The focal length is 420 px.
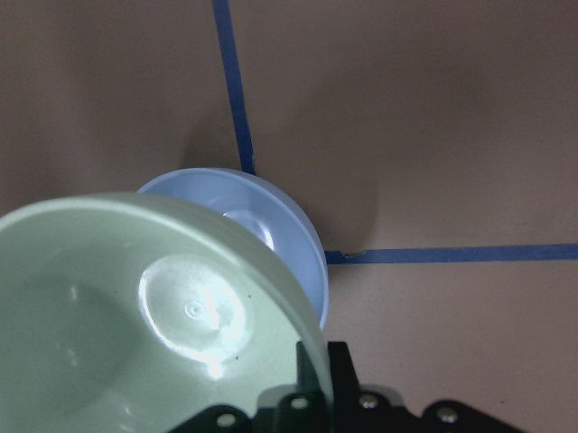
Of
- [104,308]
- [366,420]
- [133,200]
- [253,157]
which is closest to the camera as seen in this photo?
[366,420]

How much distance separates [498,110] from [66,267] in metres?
0.217

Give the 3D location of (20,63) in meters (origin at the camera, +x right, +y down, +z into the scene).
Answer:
(-0.185, -0.105, 0.286)

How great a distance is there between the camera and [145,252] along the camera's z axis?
0.172 meters

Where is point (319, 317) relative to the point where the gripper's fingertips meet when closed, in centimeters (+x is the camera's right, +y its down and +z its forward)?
(0.7, 0.9, 11.5)

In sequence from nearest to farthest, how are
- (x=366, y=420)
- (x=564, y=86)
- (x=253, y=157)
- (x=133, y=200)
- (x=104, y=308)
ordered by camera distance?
(x=366, y=420), (x=133, y=200), (x=104, y=308), (x=564, y=86), (x=253, y=157)

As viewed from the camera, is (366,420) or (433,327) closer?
(366,420)

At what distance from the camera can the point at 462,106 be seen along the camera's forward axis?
22.3 cm

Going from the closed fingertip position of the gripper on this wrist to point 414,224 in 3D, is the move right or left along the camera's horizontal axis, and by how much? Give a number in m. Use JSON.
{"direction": "right", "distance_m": 0.062}

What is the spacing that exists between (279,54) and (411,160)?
0.096m

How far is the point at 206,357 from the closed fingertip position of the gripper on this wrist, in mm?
58

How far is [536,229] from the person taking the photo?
233 mm

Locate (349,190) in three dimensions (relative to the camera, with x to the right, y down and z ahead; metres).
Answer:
(0.036, -0.016, 0.254)

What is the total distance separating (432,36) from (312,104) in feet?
0.234

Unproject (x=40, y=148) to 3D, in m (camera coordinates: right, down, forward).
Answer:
(-0.183, -0.050, 0.305)

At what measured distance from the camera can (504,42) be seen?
20.8 centimetres

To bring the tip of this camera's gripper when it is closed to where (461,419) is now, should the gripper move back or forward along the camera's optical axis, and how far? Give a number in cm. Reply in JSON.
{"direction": "back", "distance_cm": 5.8}

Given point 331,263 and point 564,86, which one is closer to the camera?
point 564,86

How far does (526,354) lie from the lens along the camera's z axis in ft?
0.852

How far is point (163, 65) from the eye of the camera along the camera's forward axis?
0.850ft

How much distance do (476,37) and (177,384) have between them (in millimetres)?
220

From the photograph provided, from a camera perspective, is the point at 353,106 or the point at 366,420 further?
the point at 353,106

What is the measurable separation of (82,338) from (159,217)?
8.2cm

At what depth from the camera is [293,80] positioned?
24.1 centimetres

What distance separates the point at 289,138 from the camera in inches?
9.97

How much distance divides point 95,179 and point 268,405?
0.784ft

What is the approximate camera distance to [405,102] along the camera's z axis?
0.230m
